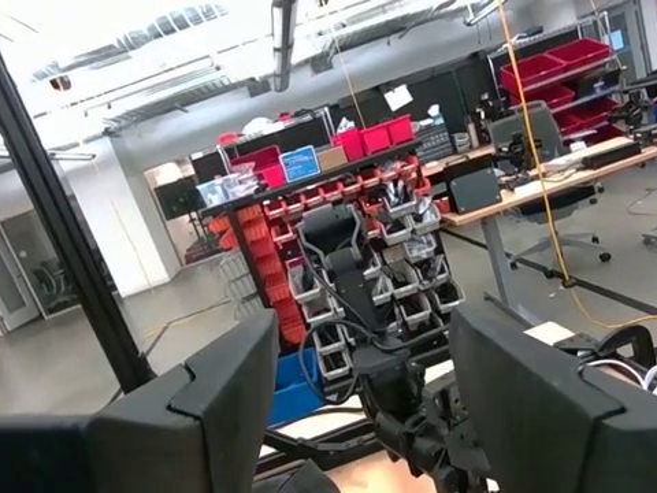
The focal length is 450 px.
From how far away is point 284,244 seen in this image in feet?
8.286

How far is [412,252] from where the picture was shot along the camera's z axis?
2.407 meters

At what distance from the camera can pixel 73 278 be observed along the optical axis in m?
0.629

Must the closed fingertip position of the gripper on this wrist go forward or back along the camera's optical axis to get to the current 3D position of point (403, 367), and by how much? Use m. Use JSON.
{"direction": "forward", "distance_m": 0.356}

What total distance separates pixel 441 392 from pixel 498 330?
0.350m

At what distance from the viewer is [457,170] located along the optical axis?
7.946 ft

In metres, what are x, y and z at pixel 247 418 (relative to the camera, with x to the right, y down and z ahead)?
(-0.014, 0.030, 0.076)

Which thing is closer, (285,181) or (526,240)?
(285,181)

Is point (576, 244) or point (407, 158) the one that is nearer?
point (407, 158)

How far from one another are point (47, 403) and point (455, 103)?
4873 millimetres

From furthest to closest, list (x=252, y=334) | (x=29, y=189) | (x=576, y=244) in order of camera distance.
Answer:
(x=576, y=244)
(x=29, y=189)
(x=252, y=334)

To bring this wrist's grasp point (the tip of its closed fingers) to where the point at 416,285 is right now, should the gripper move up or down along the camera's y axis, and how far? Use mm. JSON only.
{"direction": "down", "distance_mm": 193}

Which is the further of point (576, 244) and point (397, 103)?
point (397, 103)

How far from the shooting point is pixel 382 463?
2.274 feet

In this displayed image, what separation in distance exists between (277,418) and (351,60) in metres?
4.219

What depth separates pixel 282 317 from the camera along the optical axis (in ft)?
9.034

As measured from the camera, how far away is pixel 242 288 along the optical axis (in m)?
2.859

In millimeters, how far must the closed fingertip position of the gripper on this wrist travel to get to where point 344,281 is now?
443

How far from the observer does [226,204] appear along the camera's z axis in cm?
268.8

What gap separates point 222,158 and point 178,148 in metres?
1.353

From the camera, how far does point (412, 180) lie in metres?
2.383

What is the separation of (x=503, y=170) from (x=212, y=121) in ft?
11.807

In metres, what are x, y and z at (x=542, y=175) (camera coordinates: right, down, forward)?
(1.219, -0.401, 2.526)

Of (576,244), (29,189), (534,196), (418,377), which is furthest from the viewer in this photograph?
(576,244)

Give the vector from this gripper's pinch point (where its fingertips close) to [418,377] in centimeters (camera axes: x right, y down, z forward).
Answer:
(9.0, 12.4, 37.3)

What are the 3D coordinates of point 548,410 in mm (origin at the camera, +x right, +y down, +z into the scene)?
(34, 25, 67)

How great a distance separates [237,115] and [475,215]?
375.5cm
